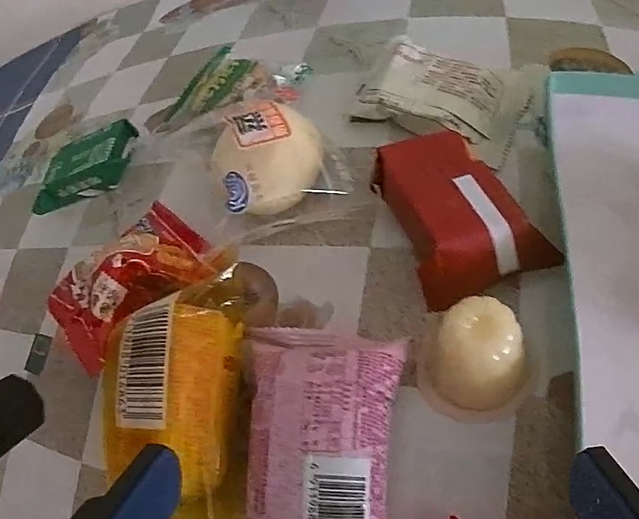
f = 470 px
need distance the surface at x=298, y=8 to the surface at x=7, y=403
approximately 34.1 centimeters
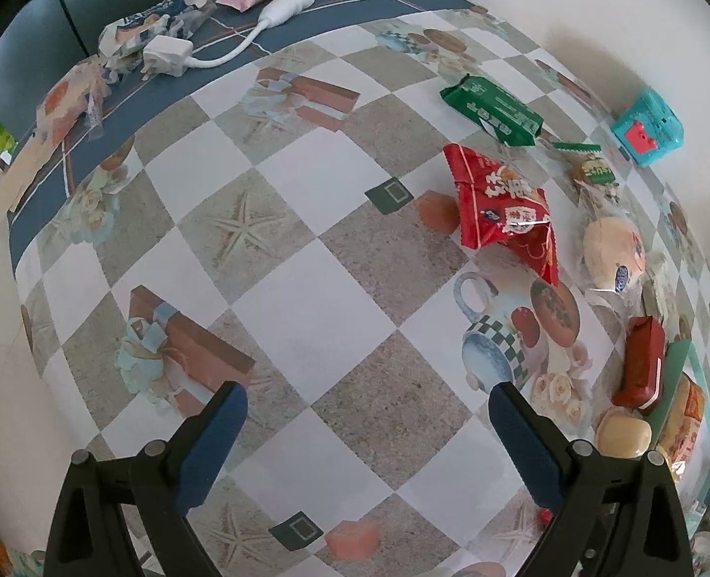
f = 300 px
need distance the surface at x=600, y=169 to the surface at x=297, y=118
approximately 25.9 centimeters
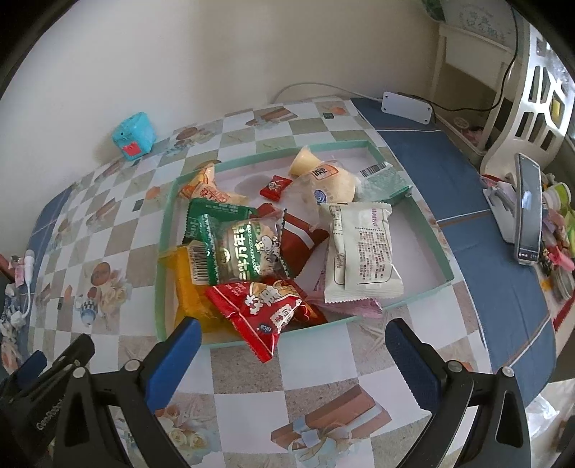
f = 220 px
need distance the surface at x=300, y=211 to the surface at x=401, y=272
approximately 13.3 centimeters
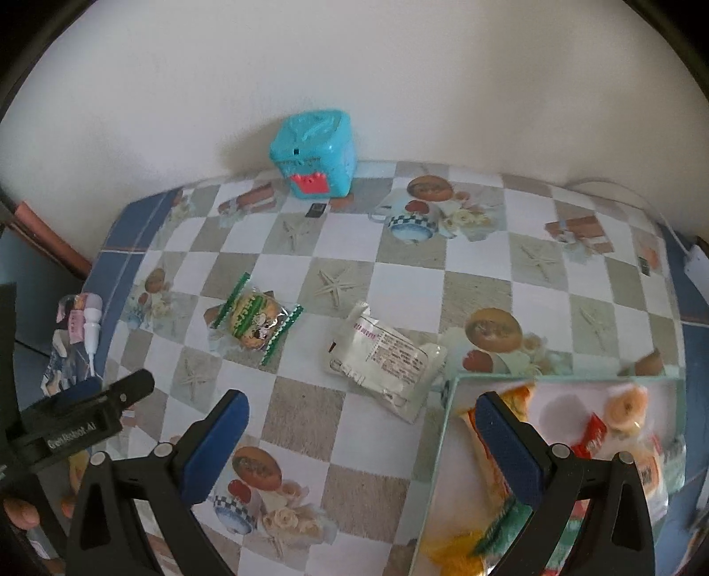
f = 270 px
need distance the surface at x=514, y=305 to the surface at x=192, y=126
approximately 48.4 centimeters
